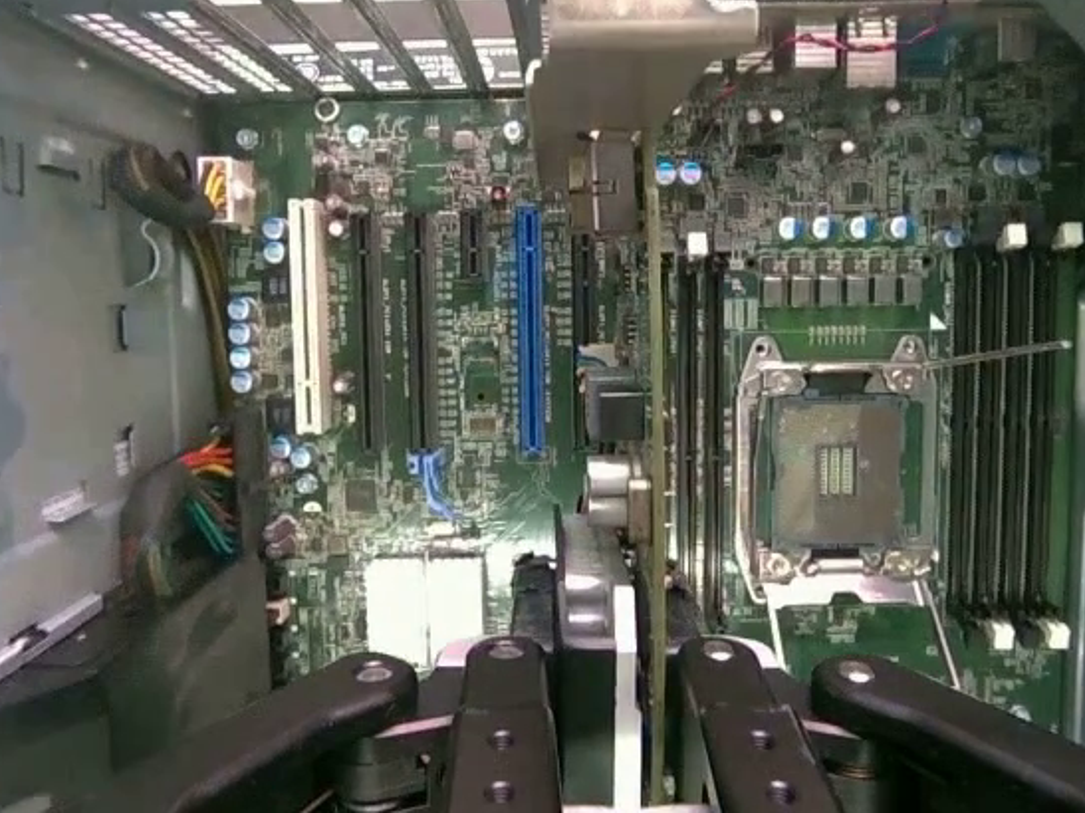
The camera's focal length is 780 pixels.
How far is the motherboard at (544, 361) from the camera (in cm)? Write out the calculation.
Real size: about 31.6 cm
Opposite edges: (232, 352), (1069, 378)
Size in pixels = sqrt((1069 - 232)^2 + (378 - 352)^2) = 837 px
Distance = focal length * real size / size in pixels = 780 * 31.6 / 837 = 29.4 cm
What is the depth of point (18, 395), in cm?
19.5
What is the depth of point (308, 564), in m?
0.303
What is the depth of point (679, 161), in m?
0.291
